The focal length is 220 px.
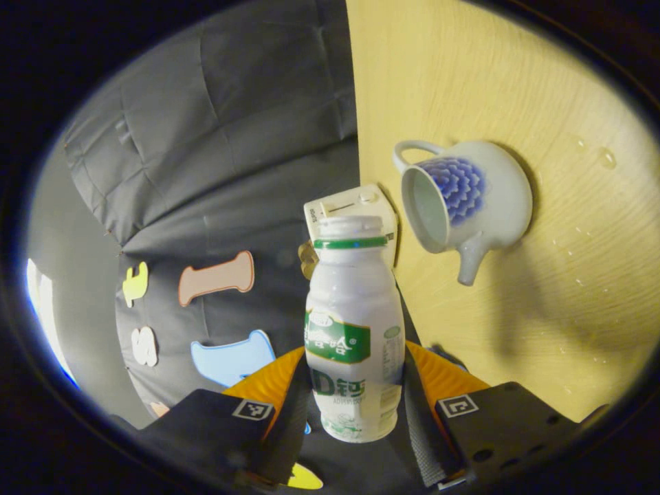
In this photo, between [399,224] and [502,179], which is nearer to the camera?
[502,179]

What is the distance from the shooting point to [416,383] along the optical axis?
0.082m

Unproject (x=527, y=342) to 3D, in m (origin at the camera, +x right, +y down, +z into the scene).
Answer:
(0.189, 0.106, 0.130)

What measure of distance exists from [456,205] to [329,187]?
66.8cm

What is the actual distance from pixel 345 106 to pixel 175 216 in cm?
79.3

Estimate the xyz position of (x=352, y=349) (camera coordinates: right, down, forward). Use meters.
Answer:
(0.009, 0.053, 0.091)

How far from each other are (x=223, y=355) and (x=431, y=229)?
1.999 ft

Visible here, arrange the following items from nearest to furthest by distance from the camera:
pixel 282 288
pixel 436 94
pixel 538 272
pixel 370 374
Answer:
pixel 370 374, pixel 538 272, pixel 436 94, pixel 282 288

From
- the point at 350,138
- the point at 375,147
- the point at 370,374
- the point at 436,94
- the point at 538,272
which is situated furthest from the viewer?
the point at 350,138

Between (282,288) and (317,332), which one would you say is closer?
(317,332)

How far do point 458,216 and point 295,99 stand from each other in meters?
0.653

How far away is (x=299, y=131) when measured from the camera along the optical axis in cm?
65.1

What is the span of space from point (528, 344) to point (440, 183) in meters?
0.198

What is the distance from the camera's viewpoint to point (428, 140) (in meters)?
0.216

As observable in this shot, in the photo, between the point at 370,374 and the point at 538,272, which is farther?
the point at 538,272

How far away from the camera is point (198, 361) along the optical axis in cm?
48.5

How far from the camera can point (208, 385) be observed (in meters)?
0.447

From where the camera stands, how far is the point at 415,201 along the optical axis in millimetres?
161

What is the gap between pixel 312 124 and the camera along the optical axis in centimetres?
62.8

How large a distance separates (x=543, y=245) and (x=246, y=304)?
638 millimetres

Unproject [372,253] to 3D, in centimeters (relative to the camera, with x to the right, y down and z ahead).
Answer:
(2.0, 0.3, 10.3)

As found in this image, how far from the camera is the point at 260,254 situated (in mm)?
673

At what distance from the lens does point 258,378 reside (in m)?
0.090
